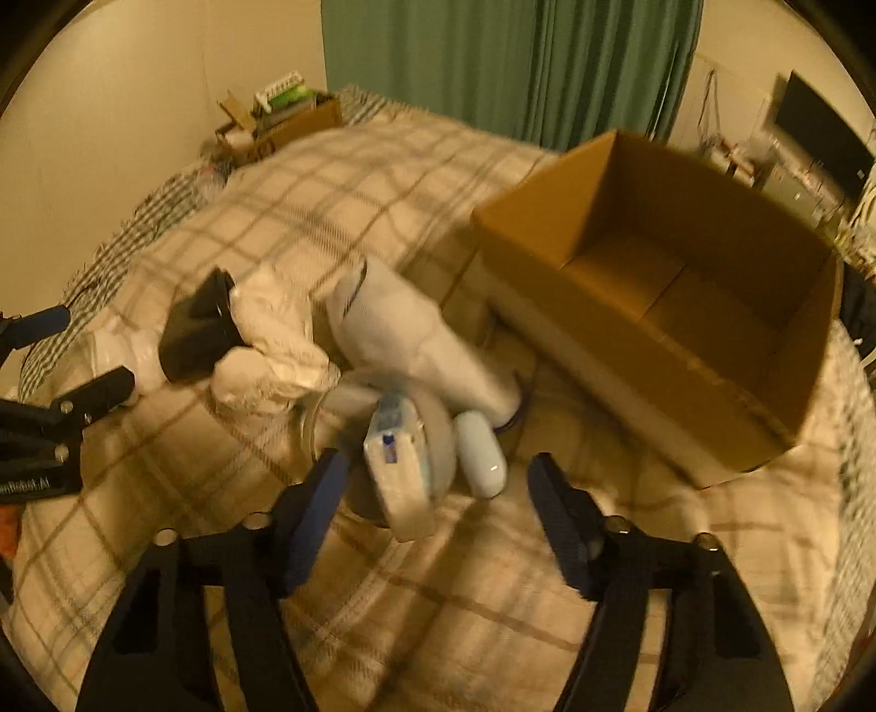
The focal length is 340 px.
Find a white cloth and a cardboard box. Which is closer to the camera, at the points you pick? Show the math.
White cloth: pixel (384, 325), depth ≈ 17.1 cm
Cardboard box: pixel (689, 300), depth ≈ 23.1 cm
Comparison: 17.1 < 23.1
Answer: white cloth
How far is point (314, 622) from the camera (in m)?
0.125
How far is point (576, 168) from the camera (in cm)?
21.8
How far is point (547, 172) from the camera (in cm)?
20.6
